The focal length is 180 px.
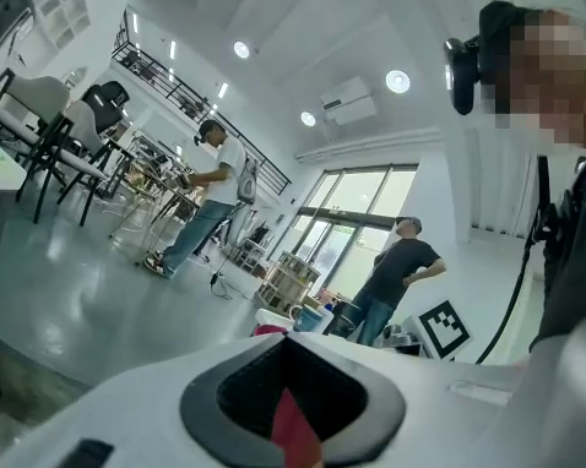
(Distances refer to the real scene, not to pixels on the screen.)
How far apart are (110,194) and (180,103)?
463.8 centimetres

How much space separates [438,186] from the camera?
3074mm

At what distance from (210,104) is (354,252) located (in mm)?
6387

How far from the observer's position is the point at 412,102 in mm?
3455

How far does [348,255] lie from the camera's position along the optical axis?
4060 mm

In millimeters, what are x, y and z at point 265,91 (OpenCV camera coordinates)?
(-901, -5030, 5584)

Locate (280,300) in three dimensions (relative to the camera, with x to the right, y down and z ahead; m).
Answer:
(-0.192, 1.031, 2.739)

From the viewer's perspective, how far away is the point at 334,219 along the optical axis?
16.103 ft

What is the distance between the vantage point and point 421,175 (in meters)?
3.488

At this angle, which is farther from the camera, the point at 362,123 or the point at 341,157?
the point at 341,157

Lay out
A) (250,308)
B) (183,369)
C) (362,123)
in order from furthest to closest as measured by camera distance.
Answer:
(362,123)
(250,308)
(183,369)

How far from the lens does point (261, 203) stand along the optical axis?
23.269ft

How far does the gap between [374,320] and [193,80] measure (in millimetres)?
7979

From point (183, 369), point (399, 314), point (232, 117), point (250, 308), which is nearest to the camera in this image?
point (183, 369)

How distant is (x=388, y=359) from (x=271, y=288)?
9.403ft

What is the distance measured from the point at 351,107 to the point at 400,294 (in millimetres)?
4966

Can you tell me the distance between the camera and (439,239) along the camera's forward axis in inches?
103.26

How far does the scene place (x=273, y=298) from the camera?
268.1cm

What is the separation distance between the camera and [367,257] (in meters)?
3.701

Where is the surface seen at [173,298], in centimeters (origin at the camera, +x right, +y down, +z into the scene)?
(-87.7, 47.1, 116.1)

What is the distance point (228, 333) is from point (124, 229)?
63.88 inches

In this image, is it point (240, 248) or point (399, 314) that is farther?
point (240, 248)

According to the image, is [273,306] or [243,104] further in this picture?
[243,104]
